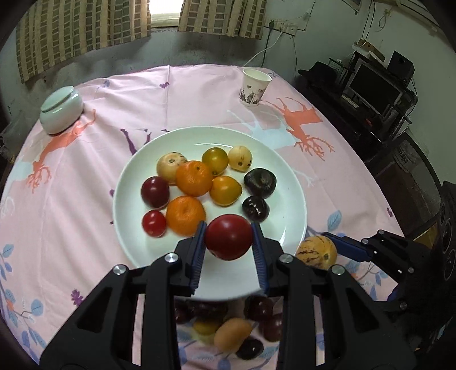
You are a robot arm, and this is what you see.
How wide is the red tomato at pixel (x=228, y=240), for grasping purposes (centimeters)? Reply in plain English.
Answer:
Width-wise, the red tomato at pixel (x=228, y=240) comes in at 3.0 cm.
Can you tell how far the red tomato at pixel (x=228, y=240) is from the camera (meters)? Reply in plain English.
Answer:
The red tomato at pixel (x=228, y=240) sits 0.102 m from the camera.
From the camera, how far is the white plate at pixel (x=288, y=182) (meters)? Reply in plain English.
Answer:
The depth of the white plate at pixel (x=288, y=182) is 0.258 m.
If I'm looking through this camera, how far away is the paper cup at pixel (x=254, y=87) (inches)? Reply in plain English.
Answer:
Relative to the camera, the paper cup at pixel (x=254, y=87) sits at a depth of 14.4 in.
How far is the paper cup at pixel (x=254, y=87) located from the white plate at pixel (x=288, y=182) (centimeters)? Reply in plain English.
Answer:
A straight line from the paper cup at pixel (x=254, y=87) to the white plate at pixel (x=288, y=182) would be 24.9 cm long.
